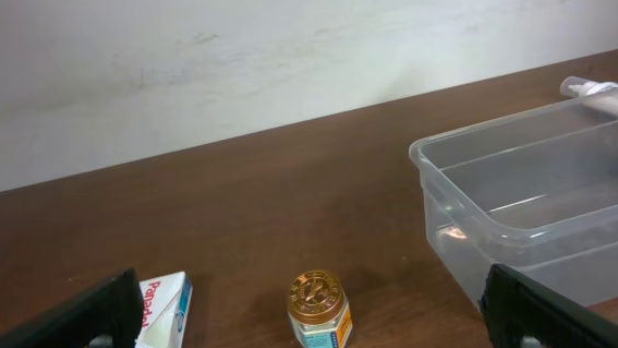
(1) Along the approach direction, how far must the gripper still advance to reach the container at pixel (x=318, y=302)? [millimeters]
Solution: To be level with the container at pixel (x=318, y=302), the gripper must still advance 99 millimeters.
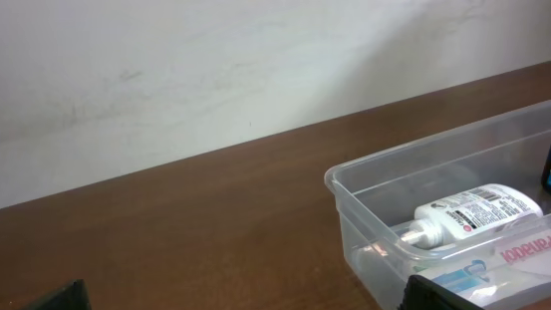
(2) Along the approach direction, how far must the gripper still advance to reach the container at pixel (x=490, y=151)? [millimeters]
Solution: To be level with the container at pixel (x=490, y=151), the gripper must still advance 253 millimeters.
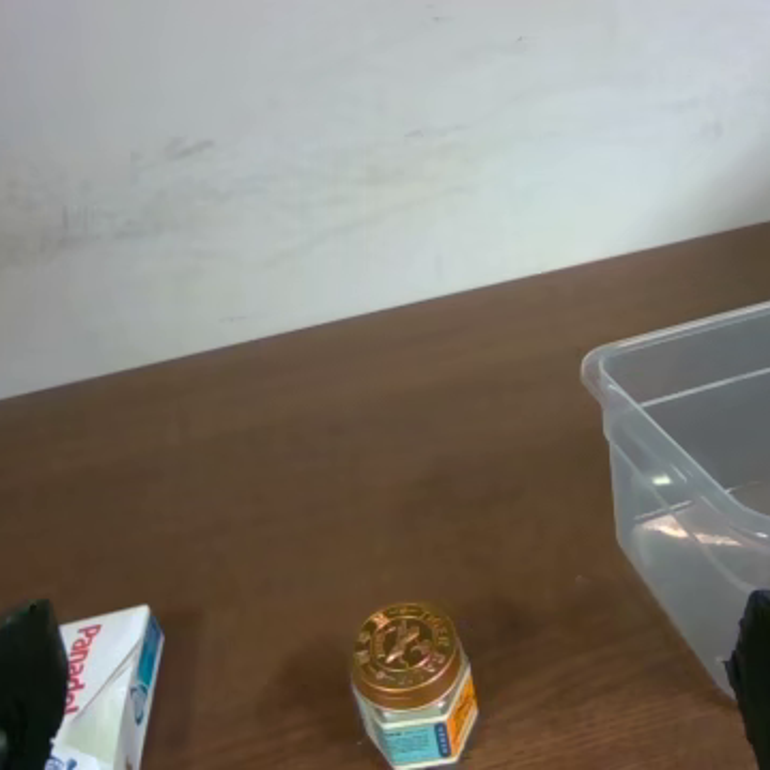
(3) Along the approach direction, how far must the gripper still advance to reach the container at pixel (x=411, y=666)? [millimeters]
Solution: To be level with the container at pixel (x=411, y=666), the gripper must still advance 99 millimeters.
